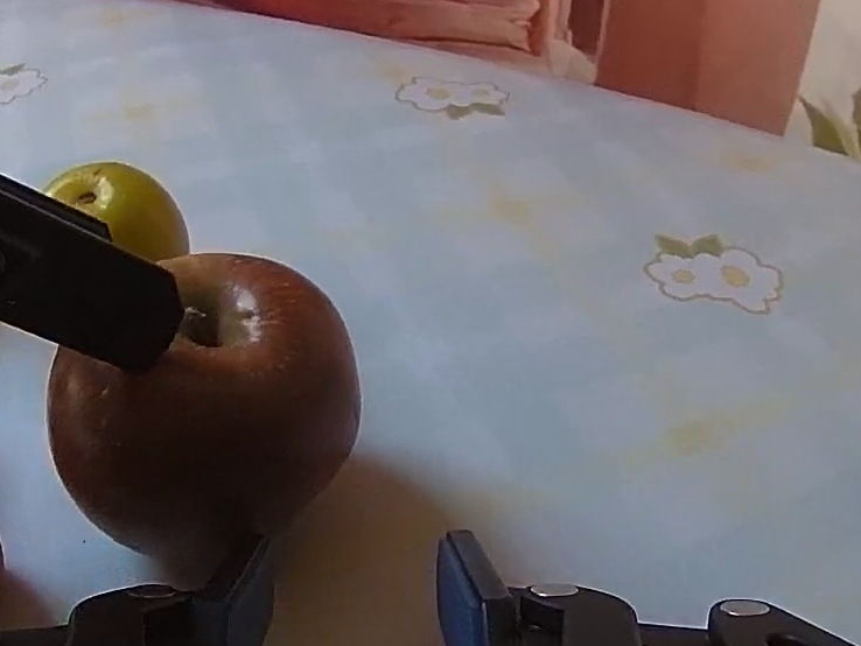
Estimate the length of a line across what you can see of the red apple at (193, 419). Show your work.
Real span ~ 6.2 cm
Edge pixels: (84, 512), (332, 303)
Span in pixels = sqrt((332 - 84)**2 + (512 - 303)**2) = 324 px
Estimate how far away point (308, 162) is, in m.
0.30
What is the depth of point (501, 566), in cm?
18.8
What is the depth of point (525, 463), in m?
0.21
